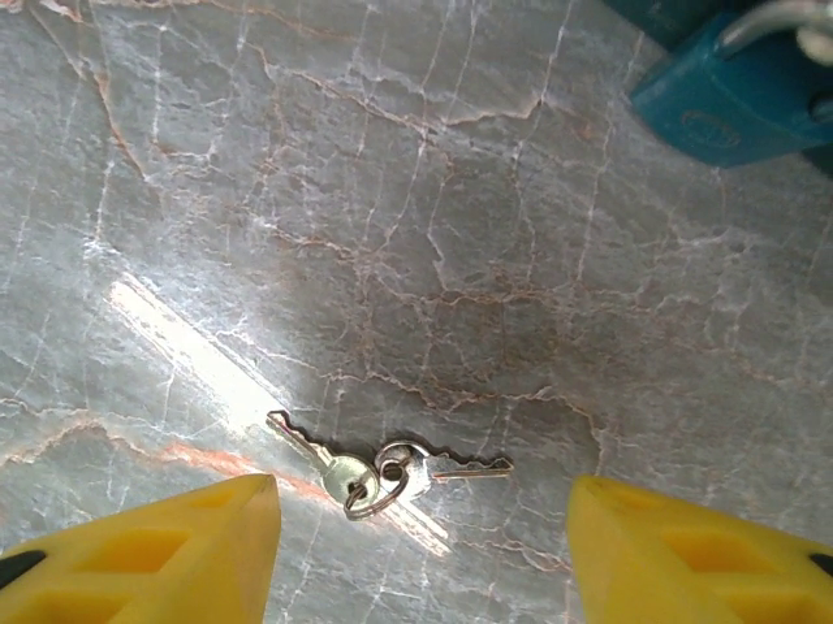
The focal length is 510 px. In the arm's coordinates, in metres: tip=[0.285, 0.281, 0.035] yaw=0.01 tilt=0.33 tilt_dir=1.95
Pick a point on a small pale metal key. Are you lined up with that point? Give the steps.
Small pale metal key: pixel (341, 480)
Spot straight below the gripper: (434, 451)
Offset right in the image ≈ -0.021 m
Offset up in the image ≈ -0.008 m
Image right, in the arm's axes = (cos(yaw), sin(yaw)) = (cos(0.01), sin(0.01)) = (1.000, 0.010)
Image up, in the arm's axes = (-sin(yaw), cos(yaw)) = (-0.010, 1.000)
Move = offset right * image right + offset up * image up = -0.021 * (1.000, 0.010) + (-0.008) * (-0.010, 1.000) = (-0.021, -0.008) m
New position = tip + move = (0.285, 0.281) + (-0.021, -0.008) = (0.264, 0.273) m
Distance to move = sqrt((-0.021)^2 + (-0.008)^2) = 0.022 m
Lined up (within 0.02 m)? 0.022 >= 0.02, so no
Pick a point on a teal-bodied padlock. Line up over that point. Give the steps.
Teal-bodied padlock: pixel (729, 105)
Spot straight below the gripper: (434, 451)
Offset right in the image ≈ 0.046 m
Offset up in the image ≈ 0.067 m
Image right, in the arm's axes = (cos(yaw), sin(yaw)) = (cos(0.01), sin(0.01)) = (1.000, 0.010)
Image up, in the arm's axes = (-sin(yaw), cos(yaw)) = (-0.010, 1.000)
Move = offset right * image right + offset up * image up = 0.046 * (1.000, 0.010) + 0.067 * (-0.010, 1.000) = (0.045, 0.067) m
New position = tip + move = (0.285, 0.281) + (0.045, 0.067) = (0.330, 0.348) m
Distance to move = sqrt(0.045^2 + 0.067^2) = 0.081 m
Lined up before moving (within 0.02 m)? 0.081 >= 0.02, so no
